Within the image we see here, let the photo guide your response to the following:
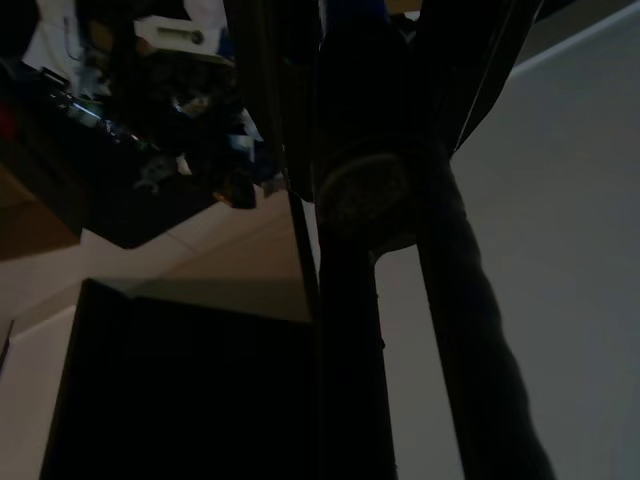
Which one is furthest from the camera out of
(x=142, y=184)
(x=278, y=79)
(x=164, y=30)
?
(x=142, y=184)

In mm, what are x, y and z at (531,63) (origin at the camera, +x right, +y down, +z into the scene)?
(377, -332, 722)

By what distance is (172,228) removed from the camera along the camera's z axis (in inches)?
39.04

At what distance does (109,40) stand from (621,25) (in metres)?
0.839

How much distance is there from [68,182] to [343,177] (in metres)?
0.857

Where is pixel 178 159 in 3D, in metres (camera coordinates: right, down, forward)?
(-0.294, -0.176, 0.806)

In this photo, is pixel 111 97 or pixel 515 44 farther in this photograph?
pixel 111 97

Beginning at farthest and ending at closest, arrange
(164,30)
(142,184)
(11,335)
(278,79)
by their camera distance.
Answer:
(11,335)
(142,184)
(164,30)
(278,79)

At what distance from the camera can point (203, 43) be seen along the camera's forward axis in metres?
0.620

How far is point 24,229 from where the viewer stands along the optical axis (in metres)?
0.803

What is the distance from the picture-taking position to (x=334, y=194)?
63 millimetres

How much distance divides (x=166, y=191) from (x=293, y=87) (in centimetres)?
89.5

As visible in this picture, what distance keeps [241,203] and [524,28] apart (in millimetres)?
715

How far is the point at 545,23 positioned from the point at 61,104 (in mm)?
867

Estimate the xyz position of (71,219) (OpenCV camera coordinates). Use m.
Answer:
(-0.473, -0.050, 0.740)

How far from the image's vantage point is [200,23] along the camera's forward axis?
0.559 metres

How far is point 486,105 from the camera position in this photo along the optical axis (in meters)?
0.073

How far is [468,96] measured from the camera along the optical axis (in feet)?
0.228

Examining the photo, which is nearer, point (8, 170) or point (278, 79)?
point (278, 79)

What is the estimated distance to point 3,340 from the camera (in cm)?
120.6

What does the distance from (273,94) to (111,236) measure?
1035 mm

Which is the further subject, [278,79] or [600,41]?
[600,41]

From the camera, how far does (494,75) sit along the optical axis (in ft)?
0.225
